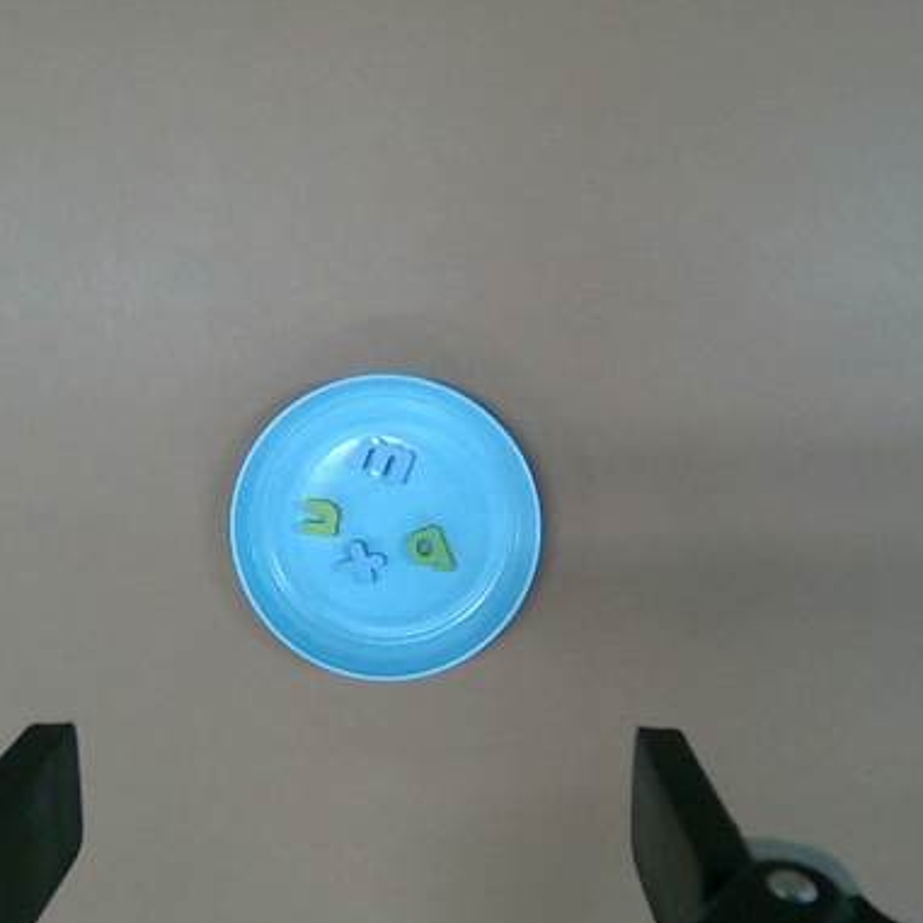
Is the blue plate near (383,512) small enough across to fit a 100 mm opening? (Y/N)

N

